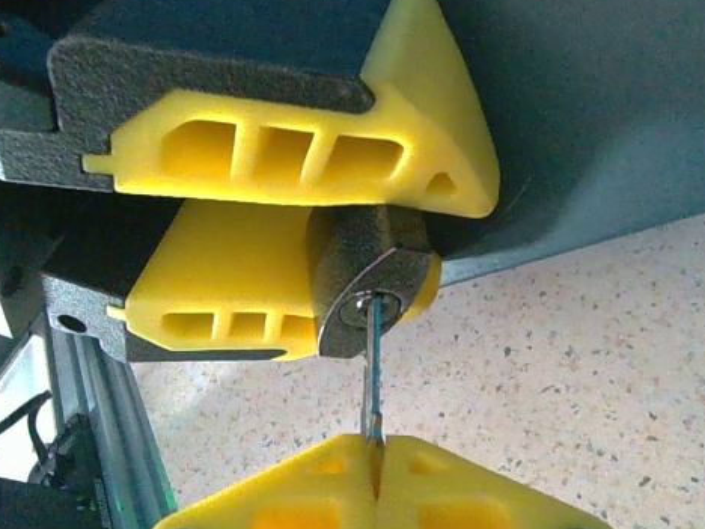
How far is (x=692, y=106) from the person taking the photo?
0.084 m

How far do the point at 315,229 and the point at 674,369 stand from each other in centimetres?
15.6

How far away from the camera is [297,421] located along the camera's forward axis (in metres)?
0.316

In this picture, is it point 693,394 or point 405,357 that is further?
point 405,357

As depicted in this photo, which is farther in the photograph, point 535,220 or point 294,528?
point 535,220

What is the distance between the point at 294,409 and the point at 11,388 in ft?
1.399

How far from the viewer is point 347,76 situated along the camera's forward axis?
74 mm

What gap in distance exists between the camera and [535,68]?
97 millimetres

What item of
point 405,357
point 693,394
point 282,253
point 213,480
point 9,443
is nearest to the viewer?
point 282,253

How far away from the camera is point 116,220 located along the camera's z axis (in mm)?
112

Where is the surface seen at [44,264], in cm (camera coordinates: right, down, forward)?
(-5.4, 0.0, 10.5)

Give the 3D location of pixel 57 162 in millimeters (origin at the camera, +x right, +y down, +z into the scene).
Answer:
(-39, -13, 77)

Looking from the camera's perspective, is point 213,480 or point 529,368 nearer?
point 529,368

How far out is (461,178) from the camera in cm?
9.2

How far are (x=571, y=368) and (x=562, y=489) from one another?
0.045 metres

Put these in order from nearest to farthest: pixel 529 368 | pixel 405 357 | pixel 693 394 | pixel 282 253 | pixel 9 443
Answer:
pixel 282 253 → pixel 693 394 → pixel 529 368 → pixel 405 357 → pixel 9 443

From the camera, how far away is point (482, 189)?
95mm

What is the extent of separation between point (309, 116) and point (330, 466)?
4.8 centimetres

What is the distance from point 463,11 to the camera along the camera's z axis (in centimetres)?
10.0

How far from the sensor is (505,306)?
26.1 centimetres

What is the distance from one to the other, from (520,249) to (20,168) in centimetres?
8.5

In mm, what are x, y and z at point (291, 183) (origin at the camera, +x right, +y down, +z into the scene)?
(-9, -12, 86)

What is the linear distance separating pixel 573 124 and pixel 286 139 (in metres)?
0.049
